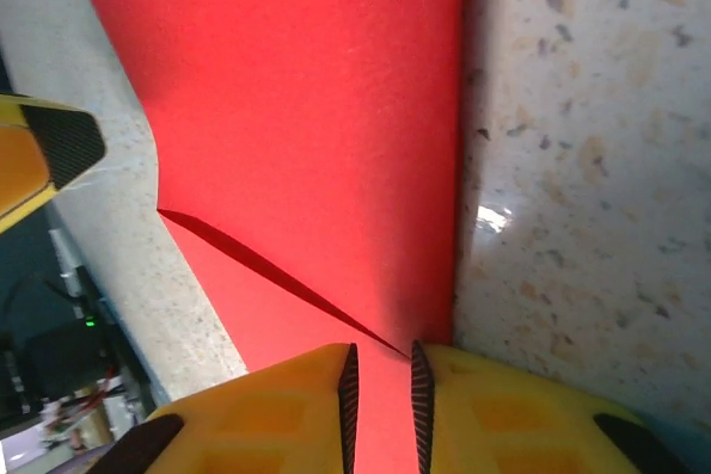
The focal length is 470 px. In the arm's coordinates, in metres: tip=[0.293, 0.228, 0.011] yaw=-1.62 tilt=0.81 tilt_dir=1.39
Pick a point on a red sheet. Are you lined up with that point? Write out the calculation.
Red sheet: at (283, 32)
Spot straight below the gripper: (403, 354)
Gap right in the image: about -0.029 m
Gap up in the image: about 0.062 m
Image right, in the arm's axes = (cos(yaw), sin(yaw)) = (cos(-1.62), sin(-1.62)) = (-0.049, -0.999)
Image up, in the arm's axes = (-sin(yaw), cos(yaw)) = (0.999, -0.049)
Move = gap right * image right + gap up * image up = -0.029 * (-0.049, -0.999) + 0.062 * (0.999, -0.049) = (0.063, 0.026) m
Goal = tip + move = (0.293, 0.228) + (0.063, 0.026) = (0.356, 0.254) m
Distance to move = sqrt(0.063^2 + 0.026^2) = 0.068 m
Lined up (within 0.02 m)? 0.068 >= 0.02, so no
